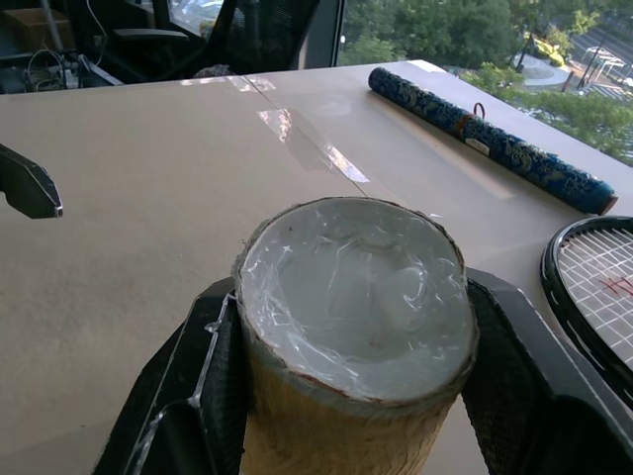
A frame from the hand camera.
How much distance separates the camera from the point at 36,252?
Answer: The point at 36,252 sits about 11.8 in away.
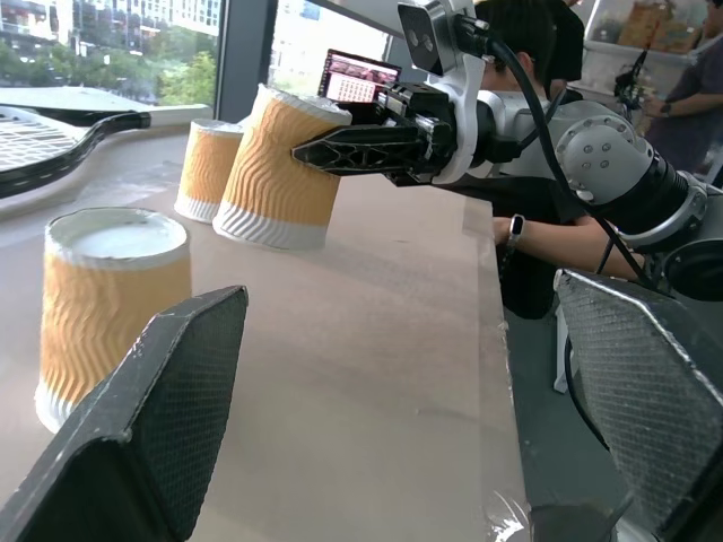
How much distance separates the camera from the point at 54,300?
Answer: The point at 54,300 sits about 6.8 in away.
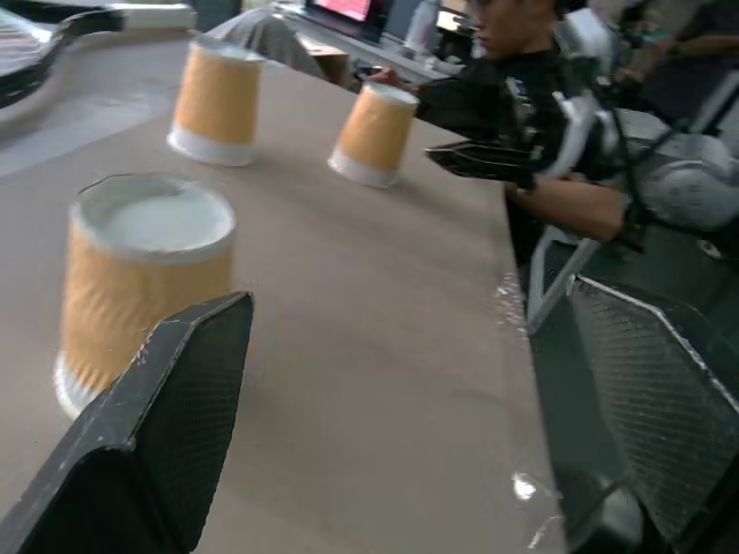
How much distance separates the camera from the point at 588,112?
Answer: The point at 588,112 sits about 14.0 in away.
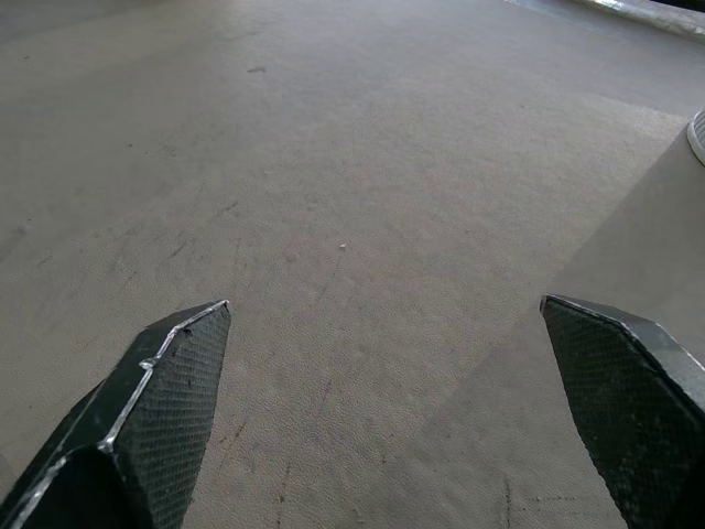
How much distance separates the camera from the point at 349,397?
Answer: The point at 349,397 sits about 4.5 in away.
